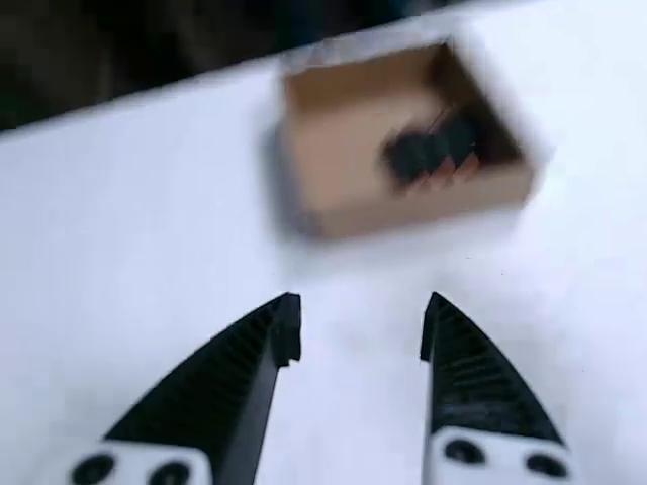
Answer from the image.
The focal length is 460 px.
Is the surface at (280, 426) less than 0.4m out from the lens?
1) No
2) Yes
2) Yes
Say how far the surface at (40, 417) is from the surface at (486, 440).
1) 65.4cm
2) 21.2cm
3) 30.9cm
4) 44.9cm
3) 30.9cm
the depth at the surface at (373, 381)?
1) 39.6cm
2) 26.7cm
2) 26.7cm
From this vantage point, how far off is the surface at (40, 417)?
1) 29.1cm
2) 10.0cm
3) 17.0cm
1) 29.1cm
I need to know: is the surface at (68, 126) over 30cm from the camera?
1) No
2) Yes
2) Yes
